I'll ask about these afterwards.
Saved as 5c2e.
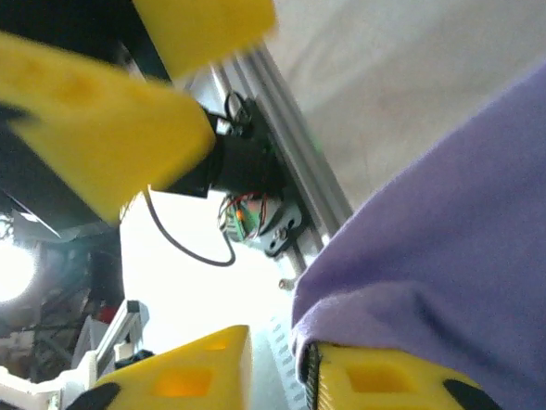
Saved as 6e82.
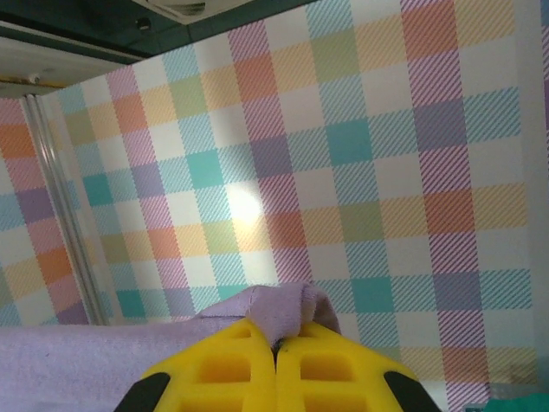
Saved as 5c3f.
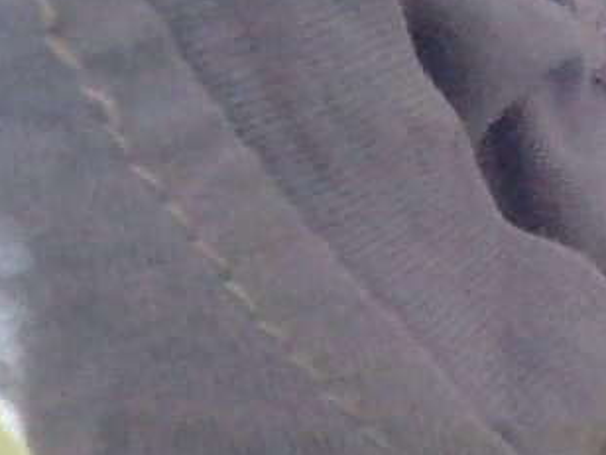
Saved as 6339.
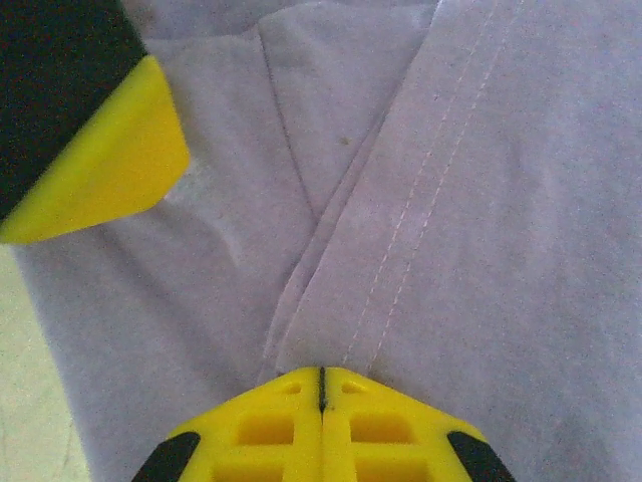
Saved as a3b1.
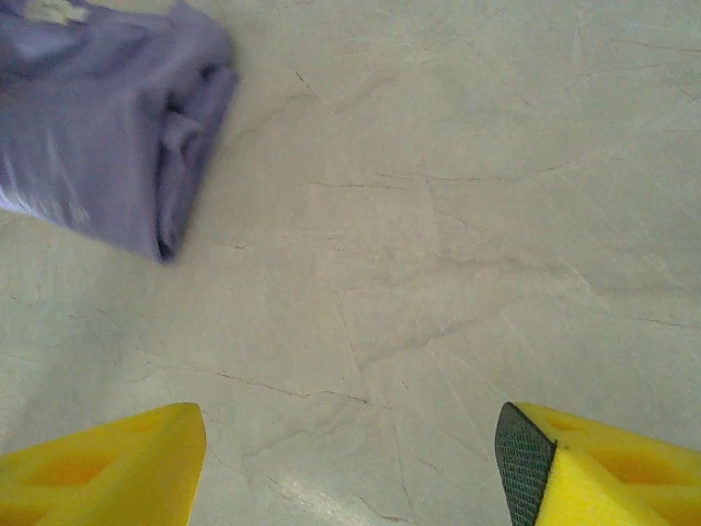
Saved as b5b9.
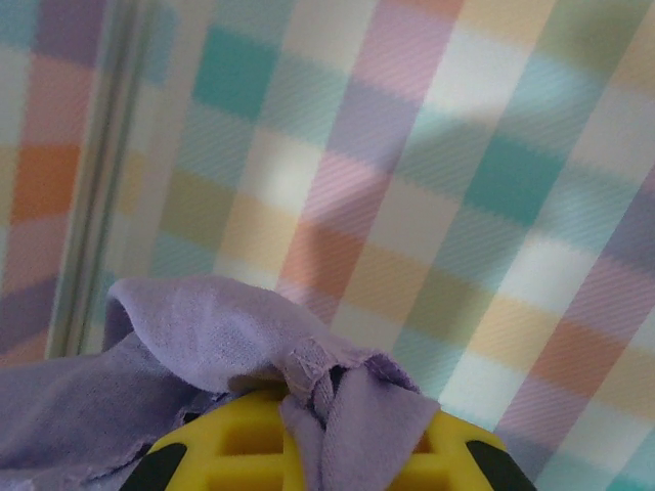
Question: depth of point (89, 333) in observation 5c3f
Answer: 6.0 cm.

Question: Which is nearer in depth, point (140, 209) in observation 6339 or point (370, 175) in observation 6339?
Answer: Point (140, 209) in observation 6339.

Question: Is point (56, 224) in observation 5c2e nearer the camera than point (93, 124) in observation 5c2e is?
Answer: No.

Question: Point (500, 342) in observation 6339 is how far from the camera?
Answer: 9.5 cm.

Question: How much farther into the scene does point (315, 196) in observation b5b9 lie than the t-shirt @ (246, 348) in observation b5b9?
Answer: 41.0 cm.

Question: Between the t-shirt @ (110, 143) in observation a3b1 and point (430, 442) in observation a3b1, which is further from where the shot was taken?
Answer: The t-shirt @ (110, 143) in observation a3b1.

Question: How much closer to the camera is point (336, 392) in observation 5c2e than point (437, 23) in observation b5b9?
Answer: 36.9 cm.

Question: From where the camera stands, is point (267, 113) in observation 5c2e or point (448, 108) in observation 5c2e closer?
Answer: Point (448, 108) in observation 5c2e.

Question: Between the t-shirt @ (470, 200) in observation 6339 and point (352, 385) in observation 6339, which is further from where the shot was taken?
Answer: The t-shirt @ (470, 200) in observation 6339.

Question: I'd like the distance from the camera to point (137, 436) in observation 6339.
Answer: 10.6 cm.

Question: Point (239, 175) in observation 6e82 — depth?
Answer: 80.7 cm.

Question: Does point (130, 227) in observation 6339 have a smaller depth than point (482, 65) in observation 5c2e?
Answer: Yes.

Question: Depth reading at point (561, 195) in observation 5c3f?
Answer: 12.6 cm.

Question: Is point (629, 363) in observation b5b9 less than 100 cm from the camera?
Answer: Yes.

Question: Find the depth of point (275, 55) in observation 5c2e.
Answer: 42.2 cm.

